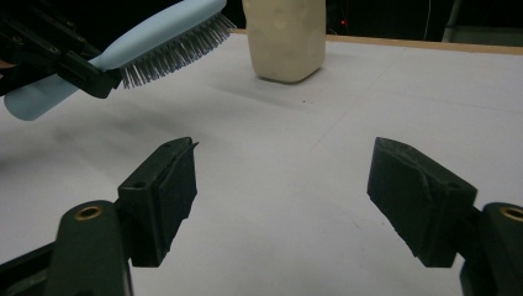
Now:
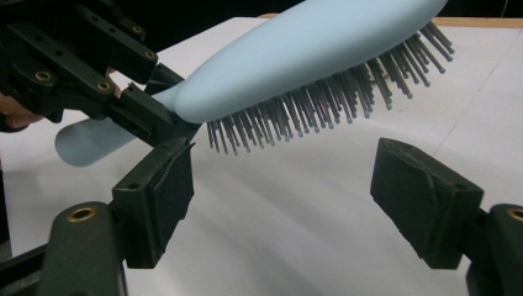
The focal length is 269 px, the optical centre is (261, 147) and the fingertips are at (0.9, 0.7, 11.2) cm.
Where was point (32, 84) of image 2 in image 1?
[11, 43]
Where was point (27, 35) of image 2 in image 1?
[3, 17]
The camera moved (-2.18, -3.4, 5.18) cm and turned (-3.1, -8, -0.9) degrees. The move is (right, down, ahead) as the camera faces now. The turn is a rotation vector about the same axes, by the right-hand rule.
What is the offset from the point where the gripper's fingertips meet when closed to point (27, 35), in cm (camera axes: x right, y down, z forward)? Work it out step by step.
Same point in image 1: (3, 17)
Lens distortion: small
Without the rotation = (3, 17) rotated by (3.1, 8, 0.9) degrees = (63, 11)
Shift in x = 63 - 27 = 36 px
Pixels from centre = 63 - 261 = -198 px
Depth = (focal length × move right - pixels from centre × move ahead) / shift = (269 × (-2.18) - (-198) × 5.18) / 36 = (-586.42 - (-1025.64)) / 36 = 439.22 / 36 = 12.2 cm
Right of the camera = (x - centre x) × depth / focal length = (27 - 261) × 12.2 / 269 = -10.6 cm
Down from the camera = (y - centre y) × depth / focal length = (35 - 147) × 12.2 / 269 = -5.1 cm
Offset = (right, down, depth) - fingertips = (-10.6, -5.1, 12.2) - (0.9, 0.7, 11.2) = (-11.5, -5.8, 1.0) cm
Between the fingers? no
